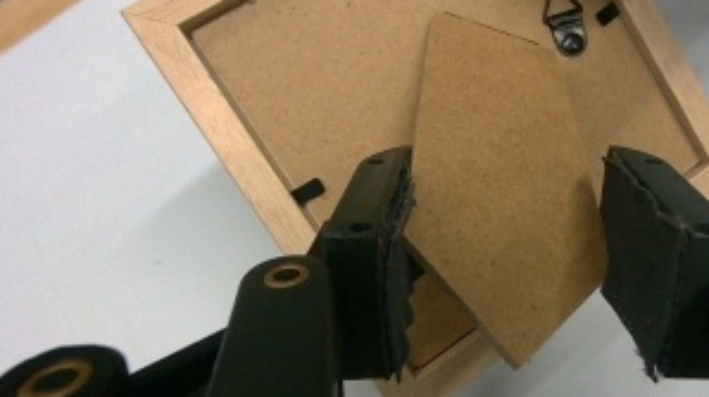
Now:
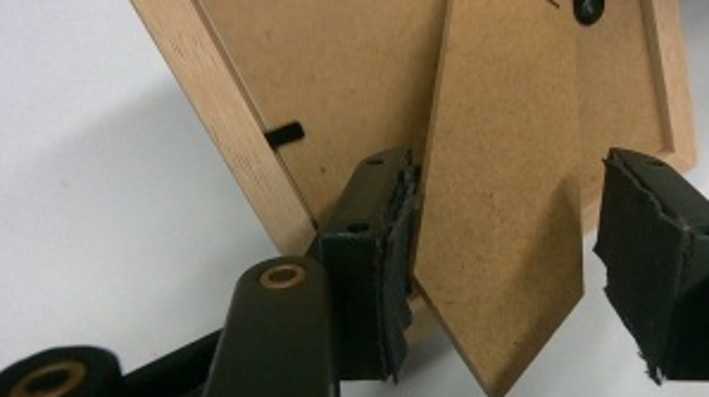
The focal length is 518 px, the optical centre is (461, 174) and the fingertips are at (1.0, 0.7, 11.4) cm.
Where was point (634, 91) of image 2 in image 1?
[645, 110]
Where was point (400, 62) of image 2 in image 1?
[400, 117]
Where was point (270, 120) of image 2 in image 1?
[294, 180]
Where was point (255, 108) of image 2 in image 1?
[282, 171]
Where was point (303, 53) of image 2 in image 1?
[315, 122]
